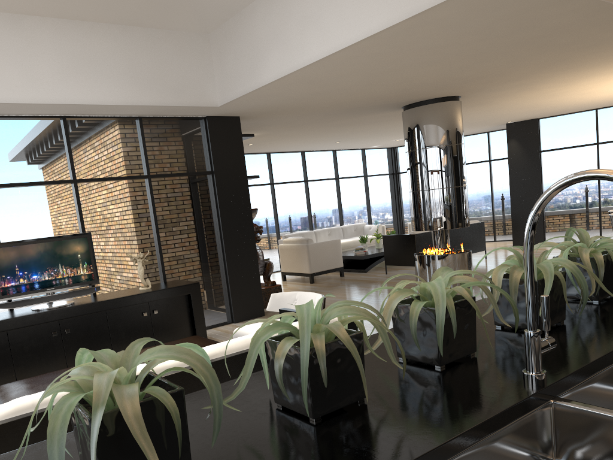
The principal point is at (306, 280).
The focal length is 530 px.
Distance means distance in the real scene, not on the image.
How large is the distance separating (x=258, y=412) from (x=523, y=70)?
250 inches

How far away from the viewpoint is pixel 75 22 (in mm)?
5293

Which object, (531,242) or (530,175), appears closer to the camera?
(531,242)

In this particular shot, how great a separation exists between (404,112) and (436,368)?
282 inches

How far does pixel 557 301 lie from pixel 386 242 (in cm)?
847

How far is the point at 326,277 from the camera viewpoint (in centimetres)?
1052

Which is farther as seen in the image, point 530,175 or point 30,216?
point 530,175

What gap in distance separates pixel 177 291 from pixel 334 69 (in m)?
2.88

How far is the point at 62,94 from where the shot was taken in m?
5.25

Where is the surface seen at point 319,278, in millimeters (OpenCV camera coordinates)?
(255, -37, 10466)

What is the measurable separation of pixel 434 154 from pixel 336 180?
595 centimetres

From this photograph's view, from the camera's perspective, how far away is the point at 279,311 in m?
3.88

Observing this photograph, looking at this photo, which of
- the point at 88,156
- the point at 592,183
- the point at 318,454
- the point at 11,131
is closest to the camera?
the point at 318,454

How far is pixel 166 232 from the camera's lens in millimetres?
6634

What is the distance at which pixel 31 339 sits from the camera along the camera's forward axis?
515cm

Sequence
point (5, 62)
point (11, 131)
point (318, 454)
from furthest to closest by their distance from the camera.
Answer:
1. point (11, 131)
2. point (5, 62)
3. point (318, 454)

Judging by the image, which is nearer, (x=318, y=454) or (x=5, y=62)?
(x=318, y=454)

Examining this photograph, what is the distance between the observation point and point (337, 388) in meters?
1.05

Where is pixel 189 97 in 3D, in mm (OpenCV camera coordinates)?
(-1338, -2096, 6043)

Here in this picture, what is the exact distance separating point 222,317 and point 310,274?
3.05 meters

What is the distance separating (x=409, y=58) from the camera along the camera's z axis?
502 cm

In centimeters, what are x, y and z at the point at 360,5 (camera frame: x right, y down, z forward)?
(43, -219, 420)

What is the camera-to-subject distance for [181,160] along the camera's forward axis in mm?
6706
